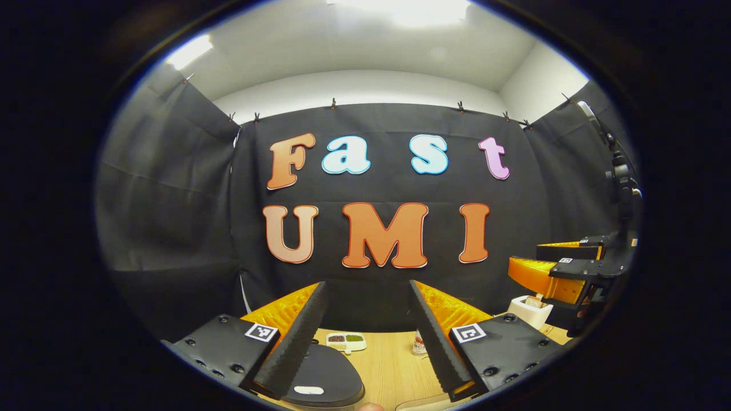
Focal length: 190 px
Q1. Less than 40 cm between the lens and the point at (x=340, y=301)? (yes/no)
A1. no

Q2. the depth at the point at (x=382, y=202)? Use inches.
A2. Somewhere near 29.1 in.

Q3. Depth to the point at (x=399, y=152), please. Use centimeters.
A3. Depth: 78.0 cm.

